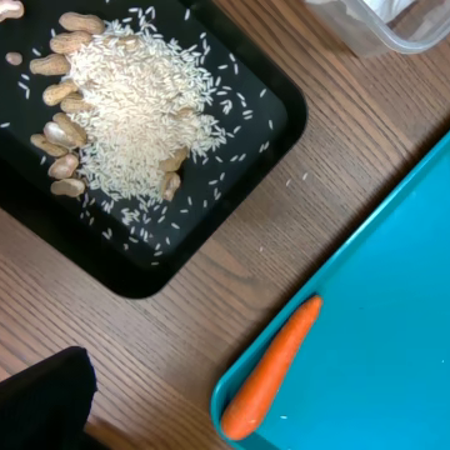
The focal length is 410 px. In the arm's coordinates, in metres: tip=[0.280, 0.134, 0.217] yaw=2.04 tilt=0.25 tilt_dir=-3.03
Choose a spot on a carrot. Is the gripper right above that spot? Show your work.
Carrot: at (245, 411)
Spot straight below the gripper: (259, 205)
Error right in the picture ~ -0.012 m
Error up in the picture ~ -0.161 m
Picture right, in the arm's axes = (cos(yaw), sin(yaw)) = (cos(2.04), sin(2.04)) = (-0.452, 0.892)
Picture up, in the arm's axes = (-sin(yaw), cos(yaw)) = (-0.892, -0.452)
Move = error right * picture right + error up * picture up = -0.012 * (-0.452, 0.892) + (-0.161) * (-0.892, -0.452) = (0.149, 0.062) m
Goal = tip + move = (0.280, 0.134) + (0.149, 0.062) = (0.429, 0.196) m
Distance to move = sqrt(0.149**2 + 0.062**2) = 0.161 m
Lined up (within 0.02 m)? 0.161 >= 0.02, so no
